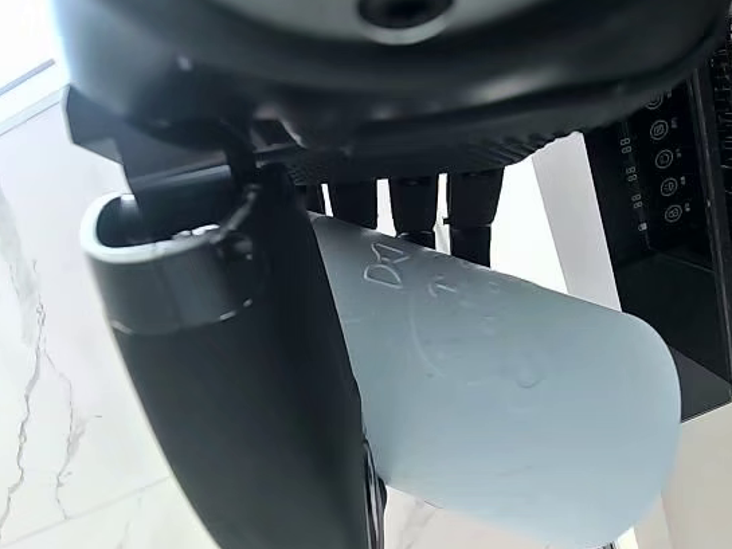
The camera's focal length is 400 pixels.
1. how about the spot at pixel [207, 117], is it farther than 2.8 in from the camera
no
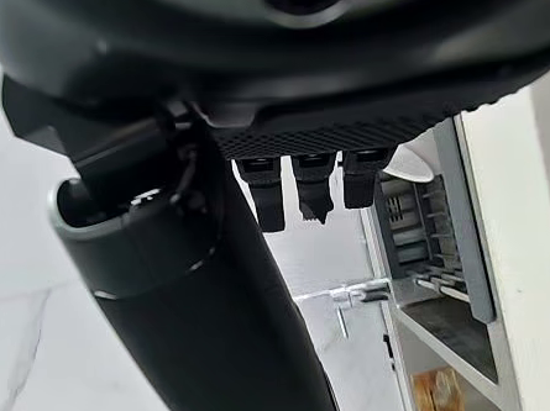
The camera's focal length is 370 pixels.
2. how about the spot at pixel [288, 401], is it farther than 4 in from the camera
no
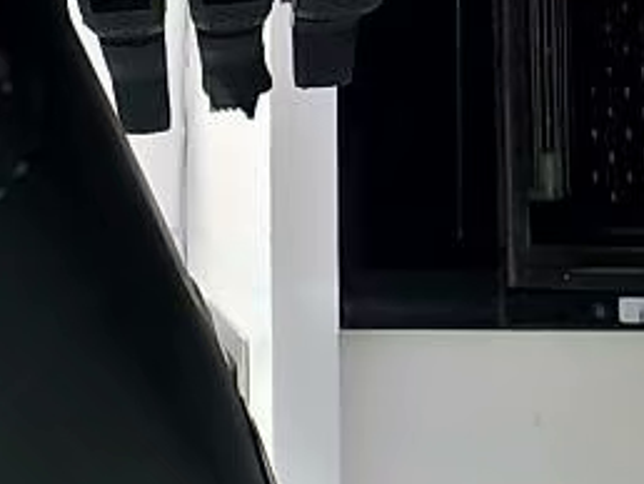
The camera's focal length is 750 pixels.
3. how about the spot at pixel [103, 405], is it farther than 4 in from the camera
no
